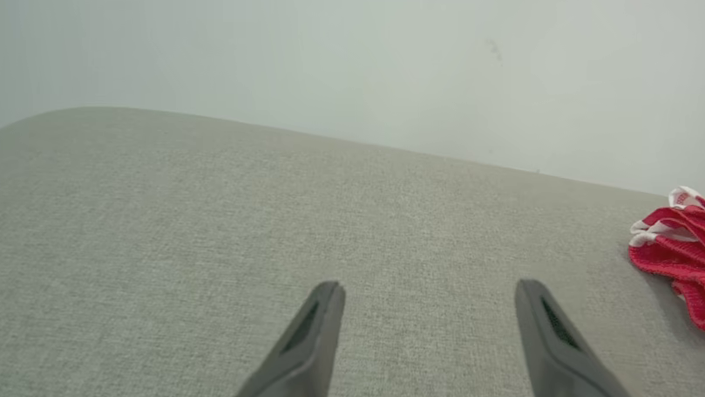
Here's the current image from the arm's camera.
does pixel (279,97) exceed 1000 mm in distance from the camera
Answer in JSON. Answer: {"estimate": false}
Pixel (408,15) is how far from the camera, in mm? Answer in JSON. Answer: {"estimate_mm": 602}
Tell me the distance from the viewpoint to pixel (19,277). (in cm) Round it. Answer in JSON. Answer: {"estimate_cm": 22}
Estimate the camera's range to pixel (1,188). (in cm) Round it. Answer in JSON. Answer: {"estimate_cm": 30}
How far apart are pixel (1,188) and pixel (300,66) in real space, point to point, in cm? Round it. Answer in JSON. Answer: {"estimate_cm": 43}
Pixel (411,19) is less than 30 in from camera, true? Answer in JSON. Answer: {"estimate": true}
